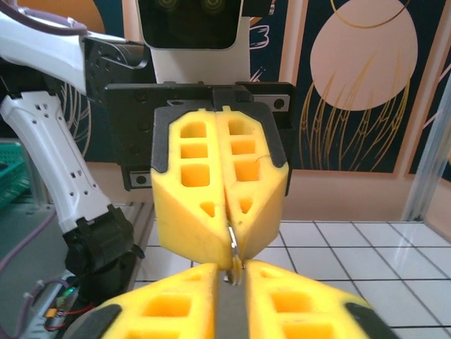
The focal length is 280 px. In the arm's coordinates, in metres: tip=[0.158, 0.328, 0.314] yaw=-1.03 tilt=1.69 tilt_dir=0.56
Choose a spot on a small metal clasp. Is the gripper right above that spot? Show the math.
Small metal clasp: pixel (235, 263)
Spot straight below the gripper: (231, 275)
Offset right in the picture ≈ 0.000 m
Offset up in the picture ≈ -0.004 m
Picture right, in the arm's axes = (cos(yaw), sin(yaw)) = (cos(-1.03), sin(-1.03)) = (0.515, -0.857)
Picture up, in the arm's axes = (-sin(yaw), cos(yaw)) = (0.857, 0.515)
Move = offset right * picture right + offset up * picture up = 0.000 * (0.515, -0.857) + (-0.004) * (0.857, 0.515) = (-0.003, -0.002) m
Goal = tip + move = (0.158, 0.328) + (-0.003, -0.002) = (0.155, 0.326) m
Length of the move = sqrt((-0.003)^2 + (-0.002)^2) = 0.004 m
Lined up (within 0.02 m)? 0.004 < 0.02, so yes
